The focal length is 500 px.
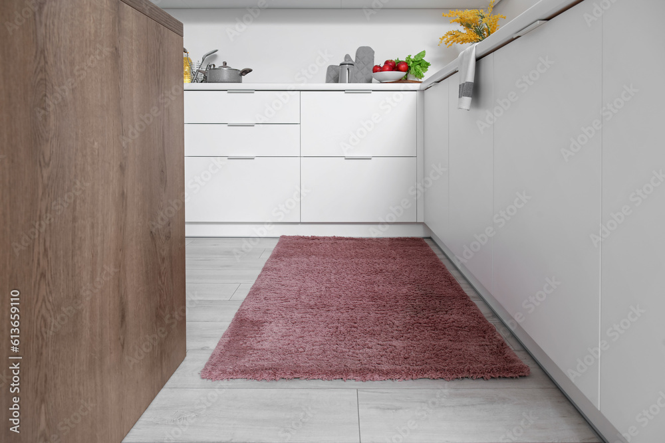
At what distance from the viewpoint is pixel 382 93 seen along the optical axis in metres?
3.05

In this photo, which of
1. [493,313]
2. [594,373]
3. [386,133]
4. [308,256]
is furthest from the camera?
[386,133]

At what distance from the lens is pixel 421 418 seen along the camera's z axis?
39.9 inches

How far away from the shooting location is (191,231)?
3182 millimetres

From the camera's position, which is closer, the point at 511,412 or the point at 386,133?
the point at 511,412

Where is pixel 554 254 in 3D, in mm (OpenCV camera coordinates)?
(476, 70, 1065)

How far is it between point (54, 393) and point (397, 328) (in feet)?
3.21

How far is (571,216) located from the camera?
978 mm

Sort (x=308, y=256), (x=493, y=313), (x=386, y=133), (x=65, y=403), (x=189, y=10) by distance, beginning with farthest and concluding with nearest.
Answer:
(x=189, y=10)
(x=386, y=133)
(x=308, y=256)
(x=493, y=313)
(x=65, y=403)

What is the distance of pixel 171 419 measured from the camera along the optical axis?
1.01m

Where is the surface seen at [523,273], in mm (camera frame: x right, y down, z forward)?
(488, 133, 1274)

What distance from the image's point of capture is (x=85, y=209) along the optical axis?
0.79 m

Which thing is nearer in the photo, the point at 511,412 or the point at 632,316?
the point at 632,316

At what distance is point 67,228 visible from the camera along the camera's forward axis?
74cm

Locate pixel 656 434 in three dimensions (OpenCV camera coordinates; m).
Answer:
(0.46, 0.30, 0.71)

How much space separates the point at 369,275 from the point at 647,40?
1515mm

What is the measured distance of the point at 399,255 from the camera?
100 inches

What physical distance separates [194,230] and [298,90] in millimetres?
1099

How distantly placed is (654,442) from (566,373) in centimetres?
29

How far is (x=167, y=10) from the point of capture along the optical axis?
3.65m

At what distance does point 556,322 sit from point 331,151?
7.16ft

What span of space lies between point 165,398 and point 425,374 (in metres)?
0.60

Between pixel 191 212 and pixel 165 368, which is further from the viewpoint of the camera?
pixel 191 212
